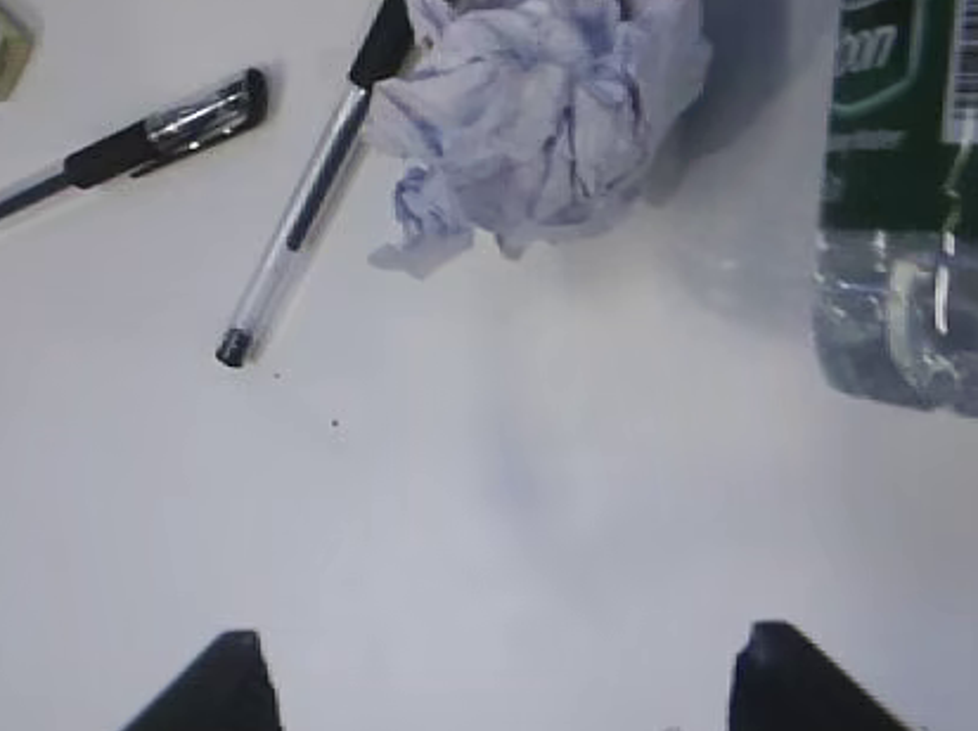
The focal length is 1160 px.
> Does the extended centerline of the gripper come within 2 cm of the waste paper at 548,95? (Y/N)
N.
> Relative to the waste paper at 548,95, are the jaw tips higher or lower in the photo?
Lower.
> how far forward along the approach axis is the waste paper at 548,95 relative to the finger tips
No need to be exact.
Approx. 0.12 m.
